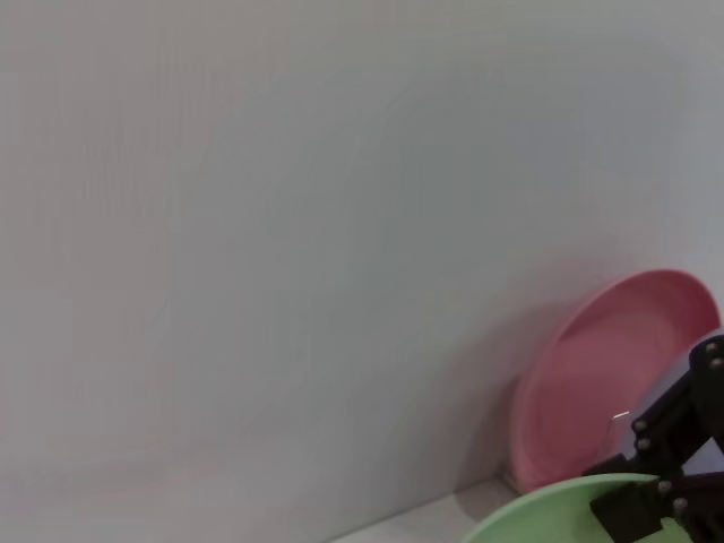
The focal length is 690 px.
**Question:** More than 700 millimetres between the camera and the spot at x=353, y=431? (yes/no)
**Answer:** no

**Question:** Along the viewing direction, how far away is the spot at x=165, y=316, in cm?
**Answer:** Looks like 38.9 centimetres.

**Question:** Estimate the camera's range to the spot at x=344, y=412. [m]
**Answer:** Its depth is about 0.499 metres.

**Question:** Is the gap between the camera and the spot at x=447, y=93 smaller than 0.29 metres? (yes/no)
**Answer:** no

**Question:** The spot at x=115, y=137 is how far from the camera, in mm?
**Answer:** 334 millimetres from the camera.

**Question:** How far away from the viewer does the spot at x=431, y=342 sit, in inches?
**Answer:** It's about 20.4 inches away.

